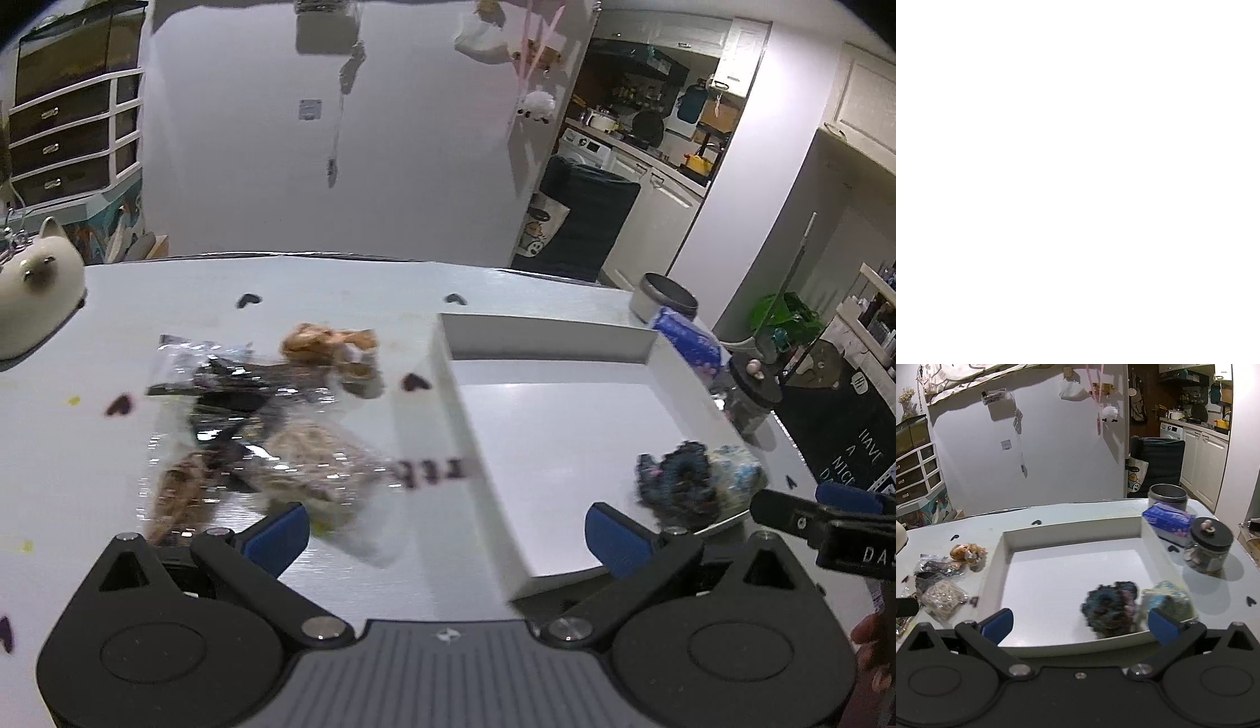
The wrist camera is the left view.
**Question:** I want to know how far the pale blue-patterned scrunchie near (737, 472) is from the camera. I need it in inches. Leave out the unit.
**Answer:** 13.2

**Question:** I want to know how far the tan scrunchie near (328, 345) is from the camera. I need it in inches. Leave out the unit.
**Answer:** 15.0

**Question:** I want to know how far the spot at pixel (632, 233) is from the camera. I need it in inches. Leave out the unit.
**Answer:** 83.7

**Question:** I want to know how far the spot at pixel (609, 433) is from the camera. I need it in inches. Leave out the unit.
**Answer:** 16.6

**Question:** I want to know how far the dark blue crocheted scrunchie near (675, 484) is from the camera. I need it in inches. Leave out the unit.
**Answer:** 13.2

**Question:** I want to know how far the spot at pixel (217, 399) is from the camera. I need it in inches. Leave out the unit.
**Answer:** 11.4

